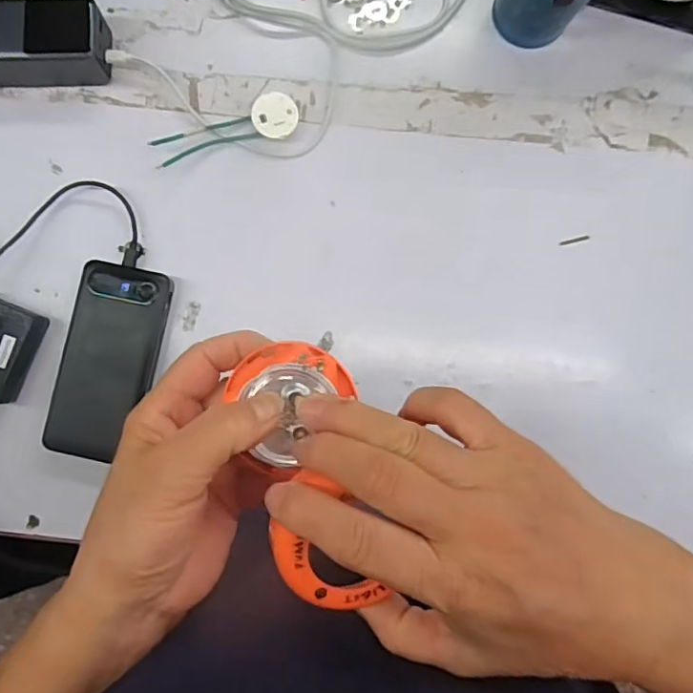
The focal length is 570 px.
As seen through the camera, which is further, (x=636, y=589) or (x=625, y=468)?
(x=625, y=468)

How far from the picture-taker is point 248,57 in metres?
0.481

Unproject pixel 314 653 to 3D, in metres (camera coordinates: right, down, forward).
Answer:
(-0.015, 0.127, 0.250)

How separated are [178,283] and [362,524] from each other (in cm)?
31.8

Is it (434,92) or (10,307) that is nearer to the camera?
(10,307)

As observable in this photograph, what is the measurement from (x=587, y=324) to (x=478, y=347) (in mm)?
93

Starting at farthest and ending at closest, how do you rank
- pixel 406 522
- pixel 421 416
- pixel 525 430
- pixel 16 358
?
1. pixel 525 430
2. pixel 16 358
3. pixel 421 416
4. pixel 406 522

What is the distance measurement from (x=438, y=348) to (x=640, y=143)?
9.82 inches

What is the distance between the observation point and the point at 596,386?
0.506 m

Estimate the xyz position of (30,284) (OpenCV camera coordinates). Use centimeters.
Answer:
(-27.1, -5.3, 45.4)

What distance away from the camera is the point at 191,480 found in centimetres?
22.5

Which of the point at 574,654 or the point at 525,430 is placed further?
the point at 525,430

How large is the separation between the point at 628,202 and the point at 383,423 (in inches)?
15.26

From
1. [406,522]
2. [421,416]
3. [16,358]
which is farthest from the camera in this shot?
[16,358]

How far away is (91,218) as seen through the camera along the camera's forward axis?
0.455 meters

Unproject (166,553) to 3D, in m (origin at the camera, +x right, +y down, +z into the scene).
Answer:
(-0.072, 0.081, 0.224)

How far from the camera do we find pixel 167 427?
0.820 ft

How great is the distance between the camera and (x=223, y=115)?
0.476 m

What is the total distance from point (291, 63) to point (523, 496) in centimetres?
41.7

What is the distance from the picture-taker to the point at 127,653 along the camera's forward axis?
0.240 m

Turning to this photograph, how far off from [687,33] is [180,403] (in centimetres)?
54.2

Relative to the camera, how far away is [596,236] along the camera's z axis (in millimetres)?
507

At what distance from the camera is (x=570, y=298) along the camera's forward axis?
0.503 meters
